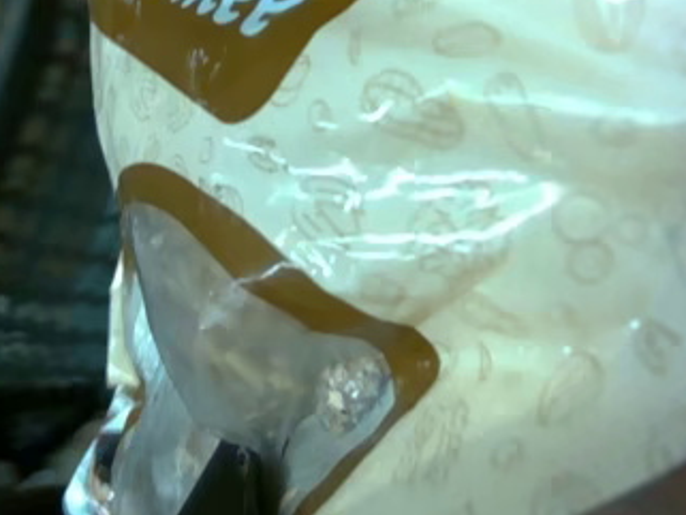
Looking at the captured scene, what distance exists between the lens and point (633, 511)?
396 millimetres

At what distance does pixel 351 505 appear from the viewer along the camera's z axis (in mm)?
70

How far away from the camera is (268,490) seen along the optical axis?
0.08 metres

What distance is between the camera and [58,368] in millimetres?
593

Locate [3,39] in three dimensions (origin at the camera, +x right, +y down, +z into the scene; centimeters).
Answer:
(-24.3, -15.6, 46.4)

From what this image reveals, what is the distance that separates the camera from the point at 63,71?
499 millimetres

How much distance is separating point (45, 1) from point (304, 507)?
49.7cm

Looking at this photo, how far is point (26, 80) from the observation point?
0.48 metres

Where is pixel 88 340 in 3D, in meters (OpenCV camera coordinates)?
(-0.227, 0.074, 0.602)

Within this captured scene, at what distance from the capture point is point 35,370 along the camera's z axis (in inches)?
22.80

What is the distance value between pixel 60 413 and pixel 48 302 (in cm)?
18.4

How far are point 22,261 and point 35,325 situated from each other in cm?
6.1

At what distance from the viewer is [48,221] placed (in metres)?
0.54

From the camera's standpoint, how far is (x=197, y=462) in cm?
9.3

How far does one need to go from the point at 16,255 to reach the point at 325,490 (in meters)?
0.53

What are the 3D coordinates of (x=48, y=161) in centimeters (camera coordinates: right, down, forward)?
(-23.1, -7.5, 51.8)
